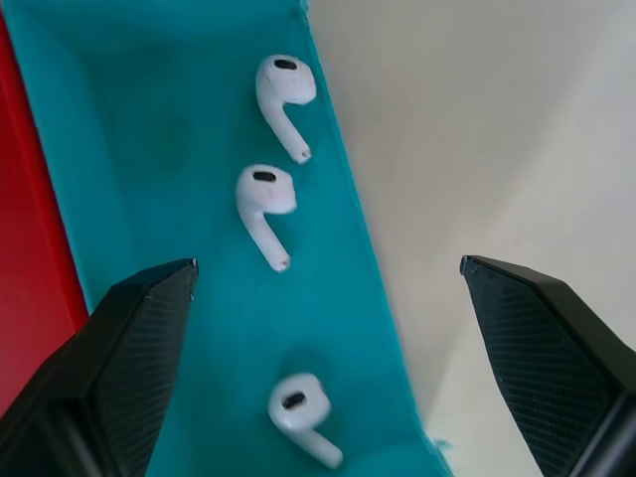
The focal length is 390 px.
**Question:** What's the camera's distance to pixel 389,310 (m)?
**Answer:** around 0.168 metres

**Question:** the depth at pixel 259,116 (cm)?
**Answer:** around 16.4 centimetres

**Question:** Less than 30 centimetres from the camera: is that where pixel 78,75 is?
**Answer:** yes

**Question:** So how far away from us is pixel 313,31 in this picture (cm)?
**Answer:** around 16.6 centimetres

